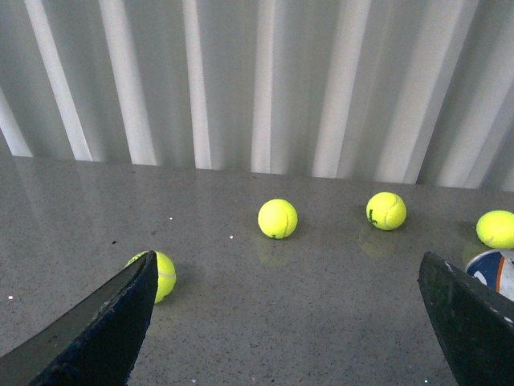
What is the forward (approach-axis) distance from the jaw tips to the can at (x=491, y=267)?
~0.190 m

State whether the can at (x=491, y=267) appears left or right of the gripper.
right

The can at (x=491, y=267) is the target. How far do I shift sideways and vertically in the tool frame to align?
0.254 m right; 0.175 m down

